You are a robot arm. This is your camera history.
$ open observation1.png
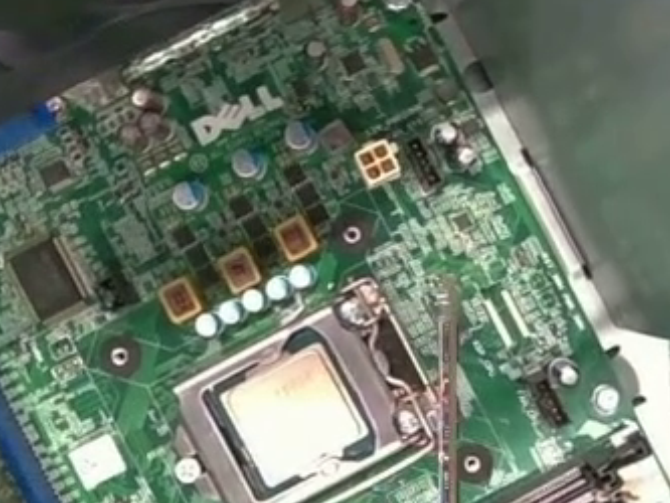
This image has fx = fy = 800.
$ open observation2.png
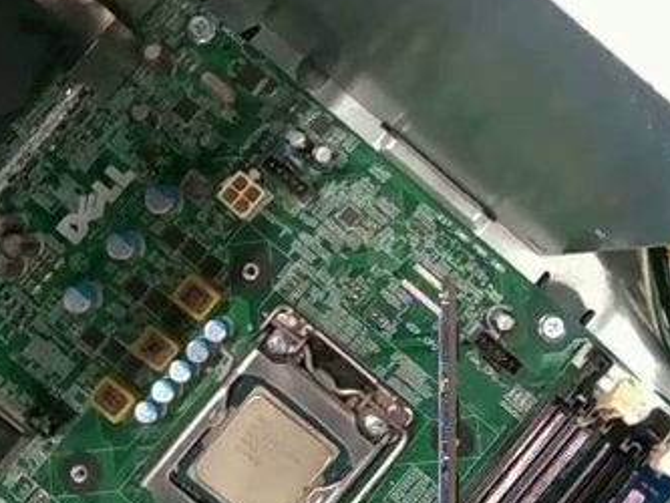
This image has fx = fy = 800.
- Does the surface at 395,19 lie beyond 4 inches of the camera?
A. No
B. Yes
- B
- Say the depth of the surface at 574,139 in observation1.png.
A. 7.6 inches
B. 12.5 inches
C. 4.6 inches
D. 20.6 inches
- A
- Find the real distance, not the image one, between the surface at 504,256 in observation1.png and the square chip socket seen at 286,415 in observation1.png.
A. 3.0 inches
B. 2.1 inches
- A
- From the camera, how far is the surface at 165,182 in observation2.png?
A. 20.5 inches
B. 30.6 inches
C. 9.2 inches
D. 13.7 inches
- C
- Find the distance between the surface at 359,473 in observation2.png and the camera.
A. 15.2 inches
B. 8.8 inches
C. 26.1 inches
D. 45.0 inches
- B
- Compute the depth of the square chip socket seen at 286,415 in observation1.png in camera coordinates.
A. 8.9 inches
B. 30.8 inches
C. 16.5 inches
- A
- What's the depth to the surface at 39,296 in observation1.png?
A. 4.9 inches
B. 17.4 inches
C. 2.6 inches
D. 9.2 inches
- D
